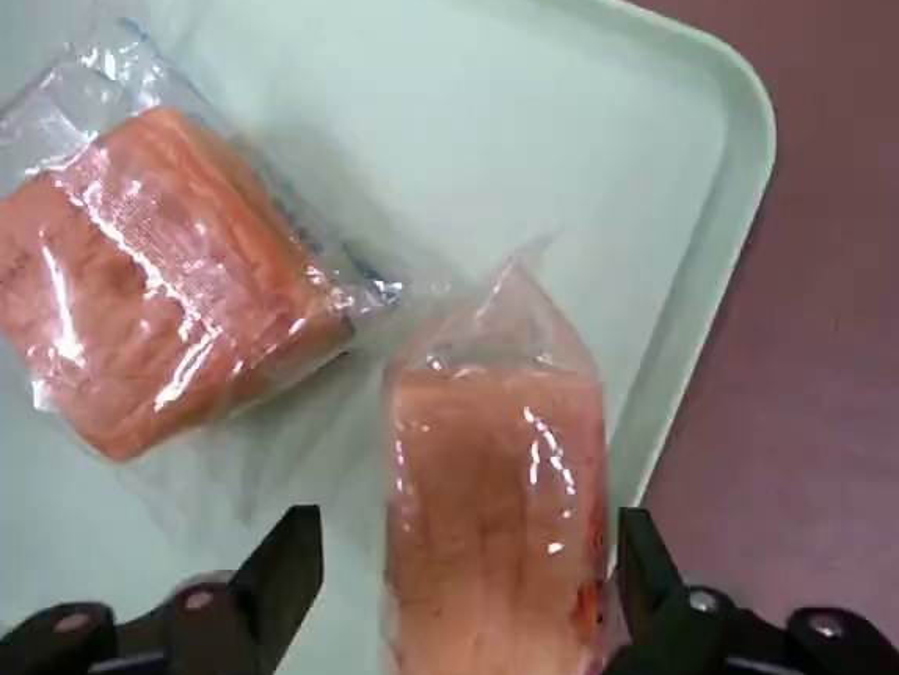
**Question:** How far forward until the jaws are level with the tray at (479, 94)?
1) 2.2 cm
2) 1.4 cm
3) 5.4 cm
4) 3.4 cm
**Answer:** 3)

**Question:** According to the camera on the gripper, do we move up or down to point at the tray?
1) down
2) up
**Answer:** 2)

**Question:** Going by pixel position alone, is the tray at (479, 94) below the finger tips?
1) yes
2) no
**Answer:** 2)

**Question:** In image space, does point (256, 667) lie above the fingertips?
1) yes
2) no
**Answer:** 2)

